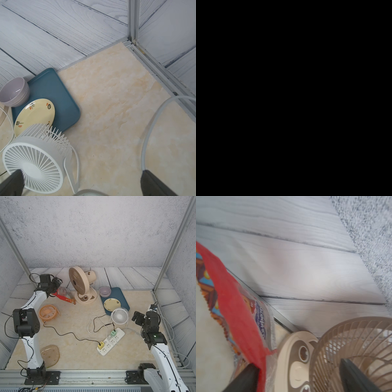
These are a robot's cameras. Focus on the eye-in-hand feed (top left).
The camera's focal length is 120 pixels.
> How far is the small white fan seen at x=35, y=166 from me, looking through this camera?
21.8 cm
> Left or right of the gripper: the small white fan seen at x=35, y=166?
left
